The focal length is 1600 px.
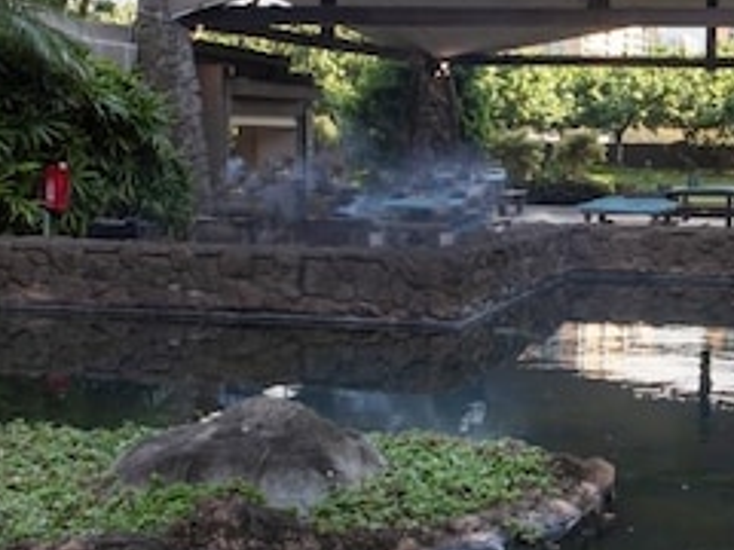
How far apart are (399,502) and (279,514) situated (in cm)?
65

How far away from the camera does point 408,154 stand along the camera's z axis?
26.9 metres

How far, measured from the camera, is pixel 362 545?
6.87 meters

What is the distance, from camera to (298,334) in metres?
14.2

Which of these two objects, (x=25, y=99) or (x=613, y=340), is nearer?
(x=613, y=340)

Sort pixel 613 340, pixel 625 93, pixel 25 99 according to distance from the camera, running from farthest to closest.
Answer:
pixel 625 93 → pixel 25 99 → pixel 613 340

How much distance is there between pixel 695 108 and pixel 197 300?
67.8 feet

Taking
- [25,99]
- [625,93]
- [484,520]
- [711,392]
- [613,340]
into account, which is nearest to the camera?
[484,520]

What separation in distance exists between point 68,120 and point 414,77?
11.0 m

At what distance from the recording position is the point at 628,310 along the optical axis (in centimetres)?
1634

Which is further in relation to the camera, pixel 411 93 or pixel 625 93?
pixel 625 93

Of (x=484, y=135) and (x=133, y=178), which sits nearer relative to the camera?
(x=133, y=178)

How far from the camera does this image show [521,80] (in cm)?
3465

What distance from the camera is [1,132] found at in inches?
658

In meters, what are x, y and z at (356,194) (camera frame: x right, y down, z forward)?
(-0.13, -1.08, 21.67)

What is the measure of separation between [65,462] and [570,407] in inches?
145

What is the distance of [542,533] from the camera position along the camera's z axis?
23.9ft

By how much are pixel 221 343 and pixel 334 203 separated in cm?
723

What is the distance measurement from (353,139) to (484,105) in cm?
354

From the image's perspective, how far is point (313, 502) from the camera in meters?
7.31

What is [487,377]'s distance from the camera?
11878 mm

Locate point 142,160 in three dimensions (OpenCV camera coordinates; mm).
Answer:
(-2388, -1229, 17904)

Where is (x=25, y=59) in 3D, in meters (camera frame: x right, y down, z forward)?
(-3.36, -2.14, 16.79)
